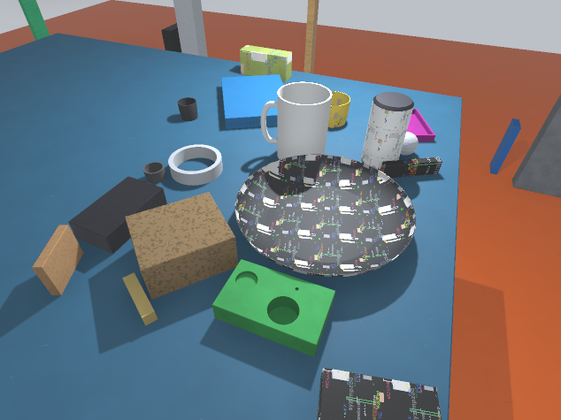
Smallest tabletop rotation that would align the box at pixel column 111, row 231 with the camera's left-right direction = 65°
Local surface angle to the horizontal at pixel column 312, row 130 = 89°
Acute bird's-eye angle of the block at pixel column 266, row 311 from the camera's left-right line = 22°
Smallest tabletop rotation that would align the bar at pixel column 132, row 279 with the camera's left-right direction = 54°
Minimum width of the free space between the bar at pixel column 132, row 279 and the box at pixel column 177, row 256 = 4 millimeters
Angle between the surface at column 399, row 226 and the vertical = 59°
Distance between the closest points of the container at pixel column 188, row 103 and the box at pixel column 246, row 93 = 57 millimeters
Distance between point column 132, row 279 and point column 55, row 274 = 90 millimeters
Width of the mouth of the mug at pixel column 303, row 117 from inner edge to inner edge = 86 millimeters
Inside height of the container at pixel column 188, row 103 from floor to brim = 35 millimeters
